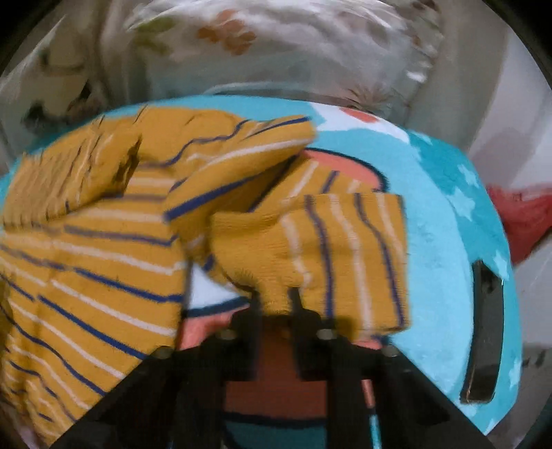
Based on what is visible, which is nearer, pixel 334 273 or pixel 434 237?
pixel 334 273

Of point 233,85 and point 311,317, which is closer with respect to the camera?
point 311,317

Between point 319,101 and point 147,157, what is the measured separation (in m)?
0.27

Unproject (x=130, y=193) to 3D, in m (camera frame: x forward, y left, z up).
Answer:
(0.171, 0.140, 0.043)

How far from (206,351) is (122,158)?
0.21 meters

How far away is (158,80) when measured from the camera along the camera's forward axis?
26.2 centimetres

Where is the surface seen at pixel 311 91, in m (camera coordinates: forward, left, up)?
(0.268, -0.060, 0.227)

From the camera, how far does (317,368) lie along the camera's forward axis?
2.59 inches

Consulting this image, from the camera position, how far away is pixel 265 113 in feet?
0.84

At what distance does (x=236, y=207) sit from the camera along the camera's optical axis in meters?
0.15

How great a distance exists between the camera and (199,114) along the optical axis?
231 mm

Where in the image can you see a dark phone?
[486, 332]

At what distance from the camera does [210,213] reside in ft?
0.47

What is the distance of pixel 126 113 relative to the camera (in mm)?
267

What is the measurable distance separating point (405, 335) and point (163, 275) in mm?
187

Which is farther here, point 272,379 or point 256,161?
point 256,161

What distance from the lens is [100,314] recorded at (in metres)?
0.12

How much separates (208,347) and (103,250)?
5.58 inches
